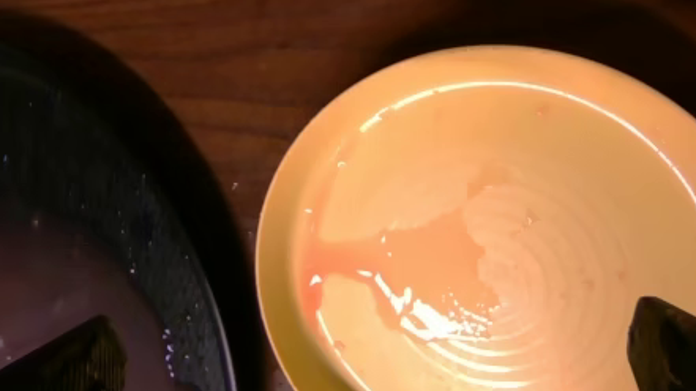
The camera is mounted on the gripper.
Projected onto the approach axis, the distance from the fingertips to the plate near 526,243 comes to 9.5 cm.
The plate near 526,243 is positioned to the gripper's right.
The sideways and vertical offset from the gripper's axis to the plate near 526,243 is 6.3 cm to the right and 3.9 cm down.
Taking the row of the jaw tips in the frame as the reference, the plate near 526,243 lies above it.
